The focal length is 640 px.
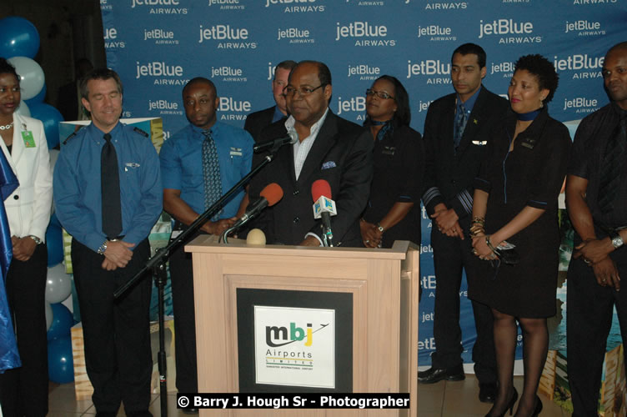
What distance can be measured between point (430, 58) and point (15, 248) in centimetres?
301

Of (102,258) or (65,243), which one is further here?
(65,243)

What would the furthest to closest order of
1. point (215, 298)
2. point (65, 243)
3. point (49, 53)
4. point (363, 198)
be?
point (49, 53) > point (65, 243) > point (363, 198) > point (215, 298)

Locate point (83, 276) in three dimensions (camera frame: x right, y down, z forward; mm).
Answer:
(-1296, 383, 3600)

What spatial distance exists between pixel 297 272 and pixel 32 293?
7.05 feet

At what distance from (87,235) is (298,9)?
2.29 metres

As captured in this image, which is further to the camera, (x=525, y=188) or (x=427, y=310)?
(x=427, y=310)

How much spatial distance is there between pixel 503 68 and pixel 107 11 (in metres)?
2.96

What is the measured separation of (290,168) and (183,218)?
1.04 metres

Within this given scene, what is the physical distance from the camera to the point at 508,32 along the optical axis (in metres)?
4.49

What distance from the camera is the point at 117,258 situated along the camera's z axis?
354 centimetres

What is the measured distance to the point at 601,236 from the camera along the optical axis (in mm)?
3412

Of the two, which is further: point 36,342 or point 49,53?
point 49,53

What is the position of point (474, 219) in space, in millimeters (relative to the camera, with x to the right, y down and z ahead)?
(915, 64, 3637)

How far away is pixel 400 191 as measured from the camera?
412 centimetres

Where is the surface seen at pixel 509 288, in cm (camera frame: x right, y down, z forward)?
(107, 44, 348)

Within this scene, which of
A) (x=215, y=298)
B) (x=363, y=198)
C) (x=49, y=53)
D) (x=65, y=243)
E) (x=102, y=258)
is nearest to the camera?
(x=215, y=298)

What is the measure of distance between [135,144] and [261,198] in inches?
62.2

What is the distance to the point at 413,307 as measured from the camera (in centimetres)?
245

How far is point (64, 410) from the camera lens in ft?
13.3

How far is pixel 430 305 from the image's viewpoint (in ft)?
15.8

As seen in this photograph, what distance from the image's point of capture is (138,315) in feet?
12.3

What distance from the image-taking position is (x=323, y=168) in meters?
3.04
